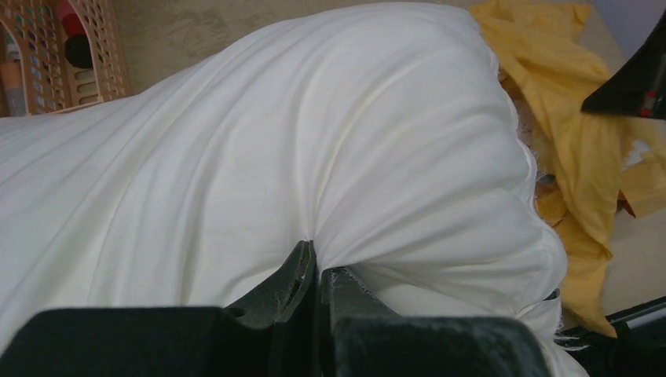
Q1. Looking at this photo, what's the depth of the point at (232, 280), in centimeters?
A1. 15.1 cm

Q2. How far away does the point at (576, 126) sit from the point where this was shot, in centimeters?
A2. 36.4 cm

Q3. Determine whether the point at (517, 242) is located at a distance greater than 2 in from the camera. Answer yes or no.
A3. yes

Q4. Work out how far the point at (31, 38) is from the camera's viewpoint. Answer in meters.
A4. 0.444 m

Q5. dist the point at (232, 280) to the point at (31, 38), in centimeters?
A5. 52.2 cm

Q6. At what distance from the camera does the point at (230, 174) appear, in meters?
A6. 0.163 m

